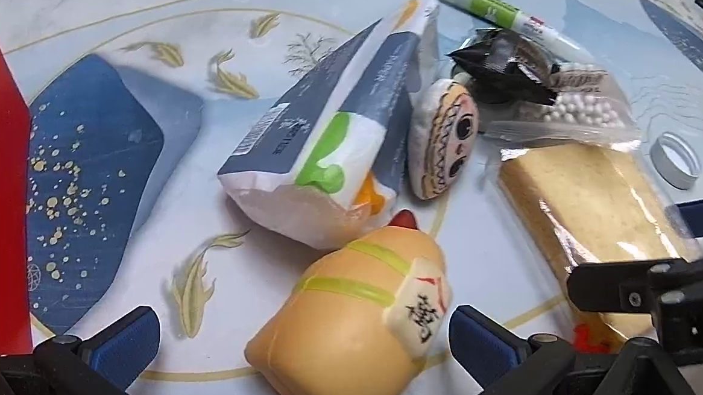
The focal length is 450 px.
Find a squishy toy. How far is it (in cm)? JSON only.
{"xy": [348, 334], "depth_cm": 11.9}
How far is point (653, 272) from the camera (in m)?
0.107
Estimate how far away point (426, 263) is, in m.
0.136
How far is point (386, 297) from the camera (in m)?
0.124
